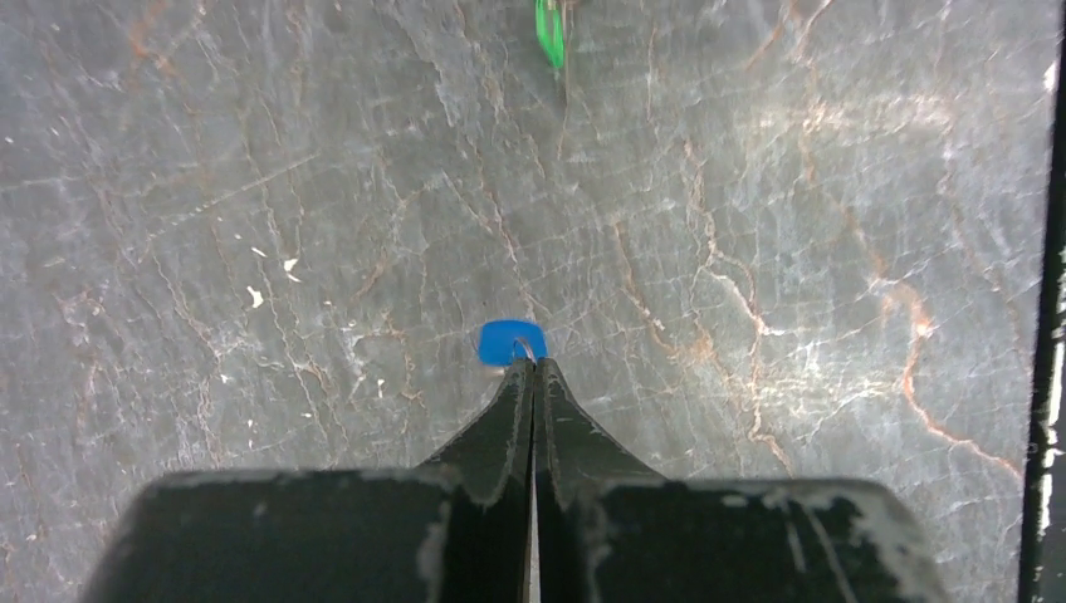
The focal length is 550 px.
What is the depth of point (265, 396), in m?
0.27
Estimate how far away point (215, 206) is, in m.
0.27
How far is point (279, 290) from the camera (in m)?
0.27
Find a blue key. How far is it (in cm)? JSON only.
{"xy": [508, 333], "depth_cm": 25.1}
